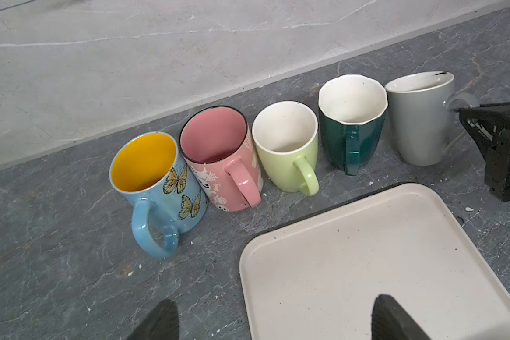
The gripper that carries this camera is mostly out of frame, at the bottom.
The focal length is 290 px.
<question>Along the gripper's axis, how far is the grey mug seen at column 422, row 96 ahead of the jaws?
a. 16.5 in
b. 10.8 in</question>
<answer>b. 10.8 in</answer>
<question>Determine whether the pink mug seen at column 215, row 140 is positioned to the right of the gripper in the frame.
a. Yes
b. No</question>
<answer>b. No</answer>
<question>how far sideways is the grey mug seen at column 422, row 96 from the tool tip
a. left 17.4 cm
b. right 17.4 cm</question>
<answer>b. right 17.4 cm</answer>
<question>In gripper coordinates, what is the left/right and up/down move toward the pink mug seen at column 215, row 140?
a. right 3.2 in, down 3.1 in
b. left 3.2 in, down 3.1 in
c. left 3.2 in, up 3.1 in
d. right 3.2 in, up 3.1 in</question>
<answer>b. left 3.2 in, down 3.1 in</answer>
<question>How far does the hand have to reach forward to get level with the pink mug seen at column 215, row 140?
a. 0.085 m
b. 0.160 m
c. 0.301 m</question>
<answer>c. 0.301 m</answer>
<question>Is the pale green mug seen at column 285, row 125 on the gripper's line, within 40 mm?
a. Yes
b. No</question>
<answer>b. No</answer>
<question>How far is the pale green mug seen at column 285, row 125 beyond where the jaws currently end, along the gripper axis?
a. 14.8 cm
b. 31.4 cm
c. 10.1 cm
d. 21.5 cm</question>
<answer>b. 31.4 cm</answer>
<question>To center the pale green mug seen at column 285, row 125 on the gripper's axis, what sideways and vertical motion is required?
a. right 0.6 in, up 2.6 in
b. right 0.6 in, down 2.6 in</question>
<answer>b. right 0.6 in, down 2.6 in</answer>
